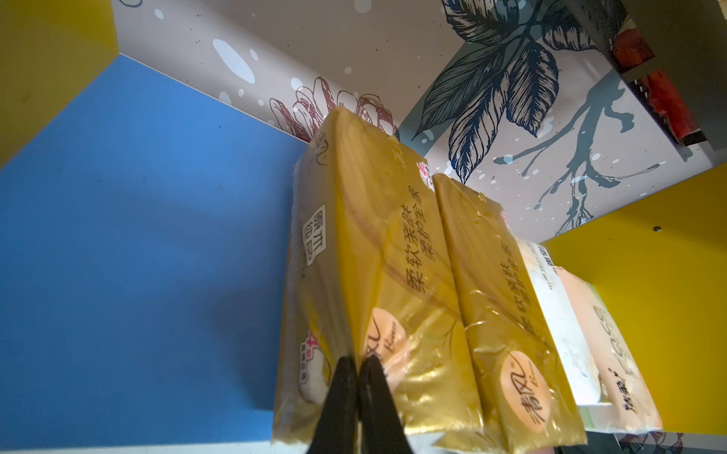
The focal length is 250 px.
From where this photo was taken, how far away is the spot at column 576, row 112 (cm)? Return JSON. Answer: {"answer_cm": 46.0}
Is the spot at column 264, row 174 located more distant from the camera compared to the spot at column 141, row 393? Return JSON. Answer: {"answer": true}
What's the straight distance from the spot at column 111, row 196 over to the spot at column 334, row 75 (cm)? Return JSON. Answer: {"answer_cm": 34.5}
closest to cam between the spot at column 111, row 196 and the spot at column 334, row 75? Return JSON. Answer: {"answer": "spot at column 111, row 196"}
